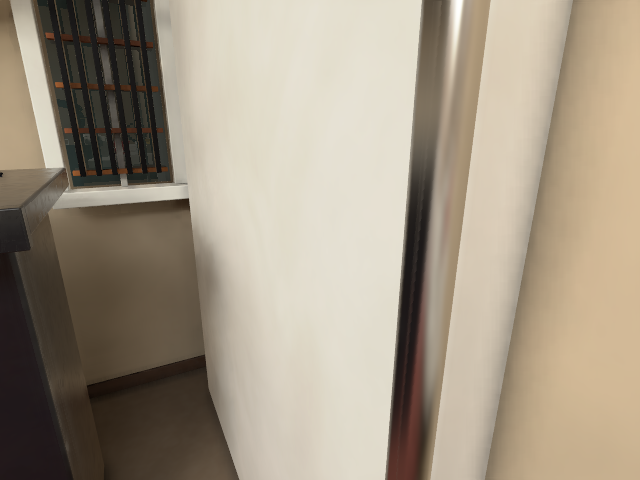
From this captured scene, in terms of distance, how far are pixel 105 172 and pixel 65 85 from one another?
26.7 cm

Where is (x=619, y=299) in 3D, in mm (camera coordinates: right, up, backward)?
(199, -39, -247)

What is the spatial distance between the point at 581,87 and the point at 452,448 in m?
0.305

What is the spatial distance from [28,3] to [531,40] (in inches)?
52.93

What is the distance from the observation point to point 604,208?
0.247 meters

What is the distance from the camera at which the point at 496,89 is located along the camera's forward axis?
0.780 feet

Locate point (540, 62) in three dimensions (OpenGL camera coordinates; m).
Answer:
(0.148, 0.119, -0.249)

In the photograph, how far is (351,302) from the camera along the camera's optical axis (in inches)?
14.39

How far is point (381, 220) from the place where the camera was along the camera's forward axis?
0.994 ft

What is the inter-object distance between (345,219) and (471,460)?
258mm

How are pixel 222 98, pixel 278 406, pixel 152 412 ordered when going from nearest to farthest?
pixel 278 406 → pixel 222 98 → pixel 152 412

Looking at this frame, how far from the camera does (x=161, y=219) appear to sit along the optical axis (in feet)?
4.739

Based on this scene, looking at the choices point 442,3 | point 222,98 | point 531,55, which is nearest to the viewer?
point 442,3

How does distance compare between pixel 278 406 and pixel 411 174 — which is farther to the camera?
pixel 278 406

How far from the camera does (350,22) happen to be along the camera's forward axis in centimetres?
30.4

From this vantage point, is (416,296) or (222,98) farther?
(222,98)

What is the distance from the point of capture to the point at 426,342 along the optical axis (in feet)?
0.611

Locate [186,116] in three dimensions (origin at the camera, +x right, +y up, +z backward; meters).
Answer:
(-0.393, 0.363, -1.095)

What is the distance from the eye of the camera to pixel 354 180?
331 mm

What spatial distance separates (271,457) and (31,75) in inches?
48.03

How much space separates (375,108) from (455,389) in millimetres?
237

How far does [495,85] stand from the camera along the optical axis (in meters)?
0.236

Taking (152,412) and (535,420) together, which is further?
(152,412)
